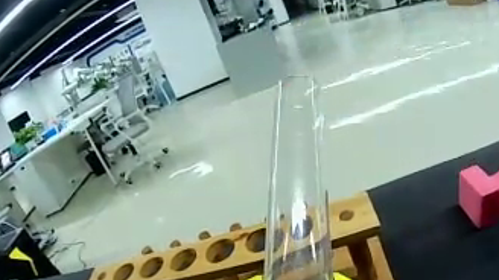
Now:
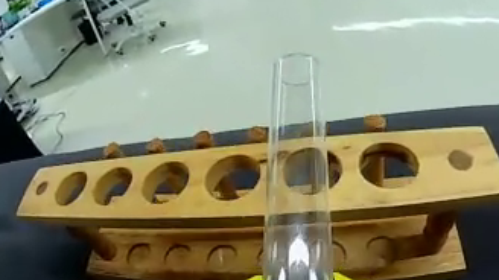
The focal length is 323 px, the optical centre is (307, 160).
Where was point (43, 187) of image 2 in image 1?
[102, 276]
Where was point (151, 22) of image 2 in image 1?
[154, 149]
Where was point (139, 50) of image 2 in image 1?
[147, 178]
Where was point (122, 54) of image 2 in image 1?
[131, 183]
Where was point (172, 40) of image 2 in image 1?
[177, 165]
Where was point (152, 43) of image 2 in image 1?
[159, 170]
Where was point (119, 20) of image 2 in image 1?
[123, 150]
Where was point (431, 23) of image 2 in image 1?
[413, 99]
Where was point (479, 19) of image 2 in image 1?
[457, 79]
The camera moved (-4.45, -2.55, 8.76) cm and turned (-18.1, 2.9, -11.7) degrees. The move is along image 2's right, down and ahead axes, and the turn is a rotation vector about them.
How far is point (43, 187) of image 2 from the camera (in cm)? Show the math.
Same point in image 1: (102, 276)
Lens distortion: too large to triangulate
Depth by eye ≈ 13.2 cm
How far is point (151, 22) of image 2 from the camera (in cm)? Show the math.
Same point in image 1: (154, 149)
Lens distortion: too large to triangulate
Depth by eye ≈ 282.9 cm
